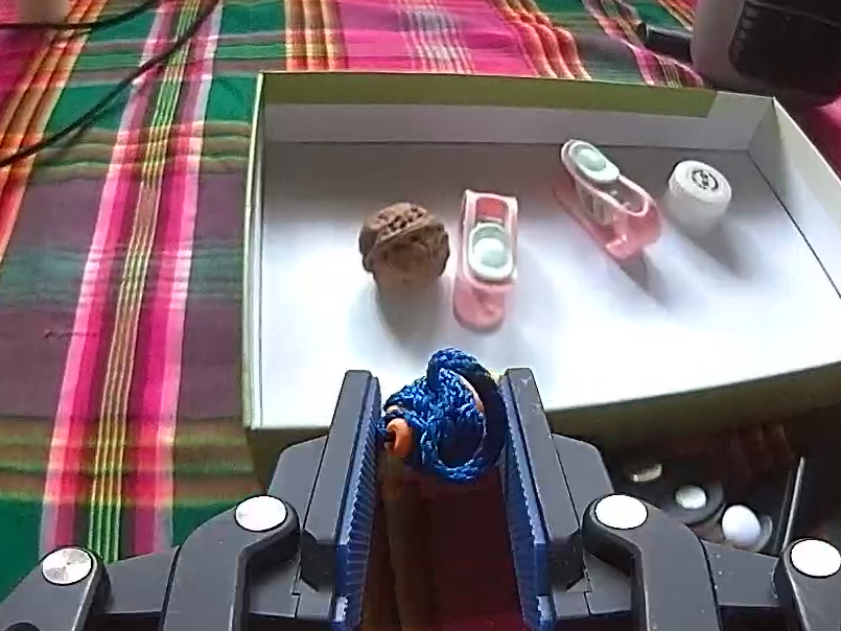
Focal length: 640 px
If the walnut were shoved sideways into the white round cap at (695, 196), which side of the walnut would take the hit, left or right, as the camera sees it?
Right.
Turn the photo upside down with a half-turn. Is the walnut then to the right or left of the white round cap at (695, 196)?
Right.
